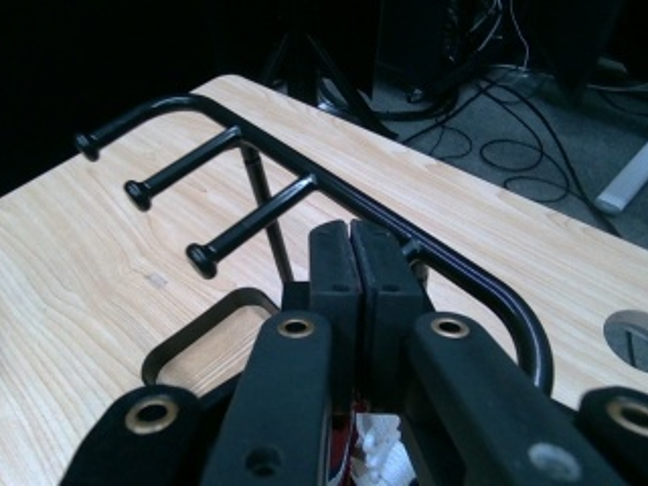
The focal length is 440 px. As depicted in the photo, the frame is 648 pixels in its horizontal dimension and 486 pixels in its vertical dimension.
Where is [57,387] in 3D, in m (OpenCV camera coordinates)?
(-0.194, 0.106, 0.313)

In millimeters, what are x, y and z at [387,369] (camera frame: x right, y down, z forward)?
(12, 24, 83)

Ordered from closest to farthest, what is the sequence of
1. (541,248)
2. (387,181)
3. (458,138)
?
(541,248) → (387,181) → (458,138)

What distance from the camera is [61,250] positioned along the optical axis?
404 millimetres

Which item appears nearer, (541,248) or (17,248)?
(541,248)

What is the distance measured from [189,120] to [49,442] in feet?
1.23

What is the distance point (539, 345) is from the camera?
10.3 cm

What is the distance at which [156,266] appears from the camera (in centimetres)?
38.2

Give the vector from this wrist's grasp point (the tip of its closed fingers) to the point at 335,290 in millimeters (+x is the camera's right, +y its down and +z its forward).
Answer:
(-3, 2, -31)

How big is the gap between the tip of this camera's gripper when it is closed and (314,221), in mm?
292

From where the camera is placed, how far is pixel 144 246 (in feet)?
1.31

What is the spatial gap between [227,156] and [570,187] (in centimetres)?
118.1

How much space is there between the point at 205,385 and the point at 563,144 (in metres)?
1.49

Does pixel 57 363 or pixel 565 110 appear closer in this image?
pixel 57 363

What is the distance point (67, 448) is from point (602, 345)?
36.6 centimetres

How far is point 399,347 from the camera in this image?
0.08 meters

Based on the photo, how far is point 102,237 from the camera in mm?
409

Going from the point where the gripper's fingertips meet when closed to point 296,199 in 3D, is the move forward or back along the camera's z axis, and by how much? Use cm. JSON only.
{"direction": "forward", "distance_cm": 3.7}

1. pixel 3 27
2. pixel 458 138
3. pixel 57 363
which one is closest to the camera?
pixel 57 363

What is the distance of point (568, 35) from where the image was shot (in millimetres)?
1352

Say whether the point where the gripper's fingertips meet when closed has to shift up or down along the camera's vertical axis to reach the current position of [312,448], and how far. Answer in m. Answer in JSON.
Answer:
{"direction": "down", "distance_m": 0.017}

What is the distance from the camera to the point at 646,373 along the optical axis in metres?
0.29

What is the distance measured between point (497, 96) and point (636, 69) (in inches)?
19.15

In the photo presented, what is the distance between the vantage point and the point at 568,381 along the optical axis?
0.29 metres

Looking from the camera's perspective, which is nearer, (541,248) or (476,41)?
(541,248)

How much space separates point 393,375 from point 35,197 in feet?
1.64

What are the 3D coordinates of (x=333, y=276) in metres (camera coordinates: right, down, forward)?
(0.002, 0.007, 0.087)
